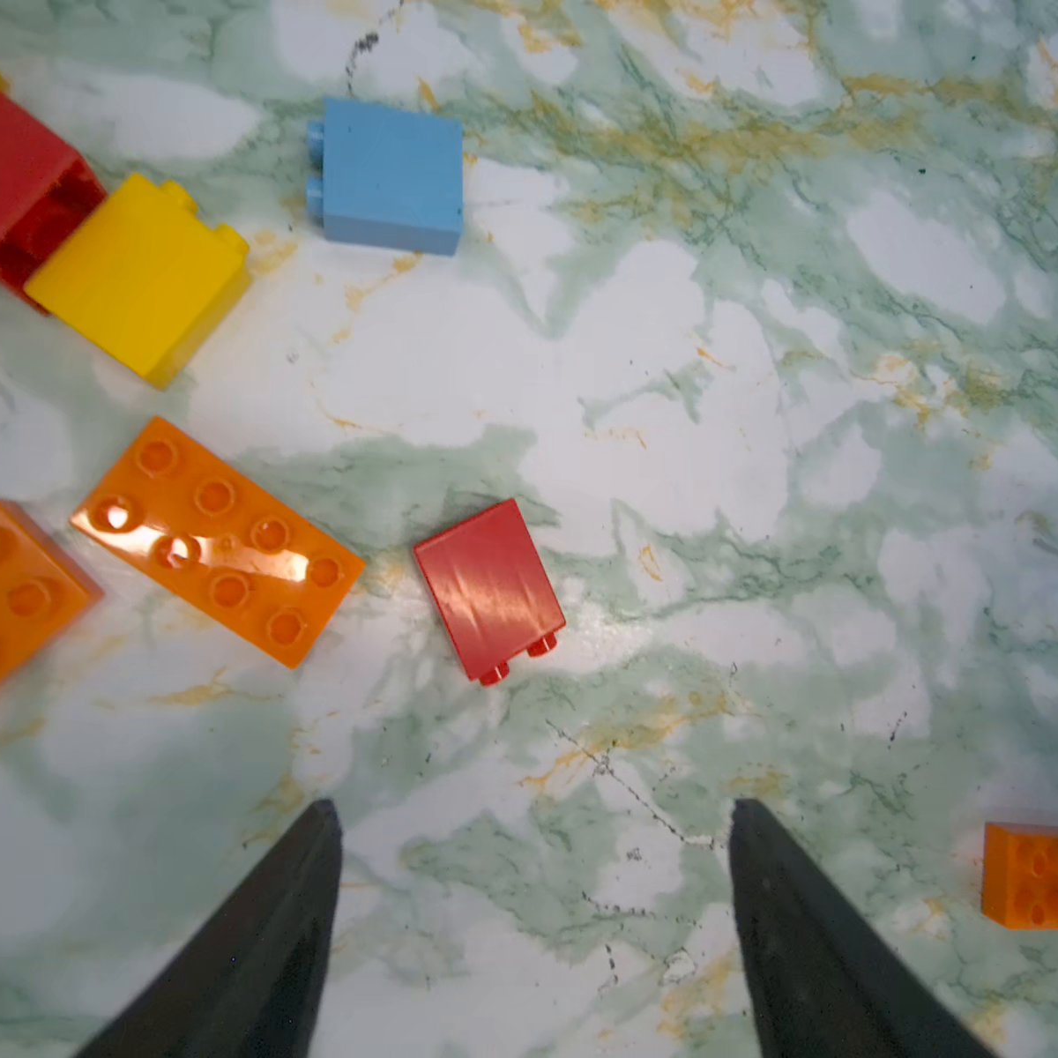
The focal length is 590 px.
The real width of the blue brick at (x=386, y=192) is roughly 3.9 centimeters.
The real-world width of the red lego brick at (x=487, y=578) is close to 3.2 centimeters.
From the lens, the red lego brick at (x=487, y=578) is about 16.7 centimeters away.
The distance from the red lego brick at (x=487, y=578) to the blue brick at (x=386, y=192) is 10.5 centimeters.
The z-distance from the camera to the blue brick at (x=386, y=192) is 16.5 centimeters.
